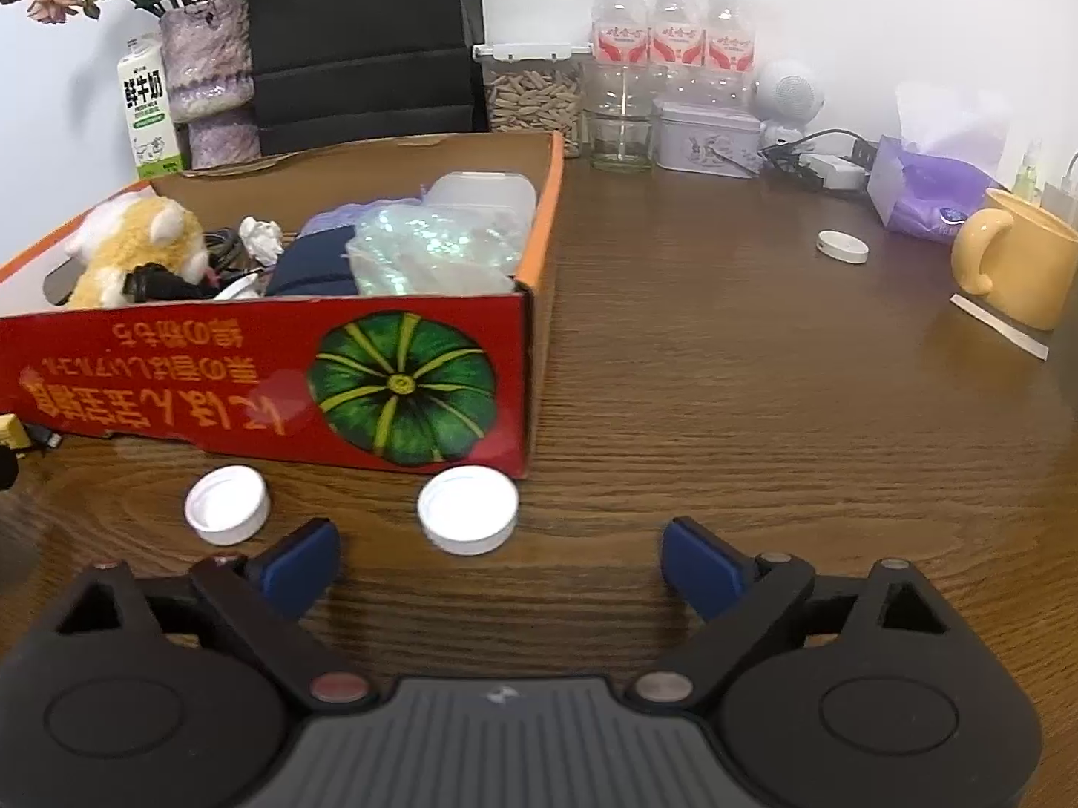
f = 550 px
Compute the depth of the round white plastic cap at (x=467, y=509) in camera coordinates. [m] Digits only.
0.164
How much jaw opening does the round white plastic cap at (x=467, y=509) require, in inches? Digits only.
1.2
